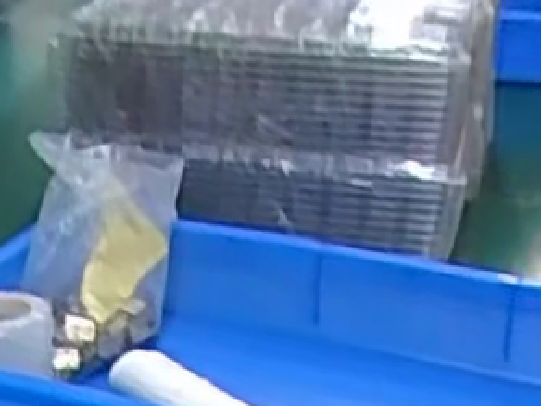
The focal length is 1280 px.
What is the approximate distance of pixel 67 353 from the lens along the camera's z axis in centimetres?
74.5

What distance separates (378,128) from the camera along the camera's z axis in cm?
91.5

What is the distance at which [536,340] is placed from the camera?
2.489ft

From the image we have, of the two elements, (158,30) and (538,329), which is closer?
(538,329)

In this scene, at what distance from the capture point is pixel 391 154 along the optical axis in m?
0.92

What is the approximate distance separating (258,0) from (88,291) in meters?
0.35

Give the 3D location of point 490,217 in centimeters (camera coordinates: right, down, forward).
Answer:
(18.5, 1.3, 109.3)

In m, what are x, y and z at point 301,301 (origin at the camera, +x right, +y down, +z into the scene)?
(0.019, 0.062, 0.808)

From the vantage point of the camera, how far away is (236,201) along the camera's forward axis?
948mm

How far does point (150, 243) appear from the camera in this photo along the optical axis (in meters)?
0.76

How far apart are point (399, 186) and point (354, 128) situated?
0.172ft

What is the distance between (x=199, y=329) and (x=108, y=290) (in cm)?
8.0

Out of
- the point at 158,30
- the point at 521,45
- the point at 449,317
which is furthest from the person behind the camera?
the point at 521,45

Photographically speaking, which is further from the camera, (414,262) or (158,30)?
(158,30)

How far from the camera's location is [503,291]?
0.76 m

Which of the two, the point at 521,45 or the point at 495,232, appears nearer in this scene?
the point at 495,232

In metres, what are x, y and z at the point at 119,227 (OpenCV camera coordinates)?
(-0.091, 0.014, 0.764)

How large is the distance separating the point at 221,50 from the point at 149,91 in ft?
0.21

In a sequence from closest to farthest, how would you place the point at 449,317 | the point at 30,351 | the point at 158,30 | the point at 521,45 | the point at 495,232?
the point at 30,351 < the point at 449,317 < the point at 158,30 < the point at 495,232 < the point at 521,45

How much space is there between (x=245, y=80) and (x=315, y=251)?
0.553 ft

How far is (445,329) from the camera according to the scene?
77.9 cm

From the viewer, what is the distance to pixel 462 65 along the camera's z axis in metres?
0.91

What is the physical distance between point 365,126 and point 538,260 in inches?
7.30
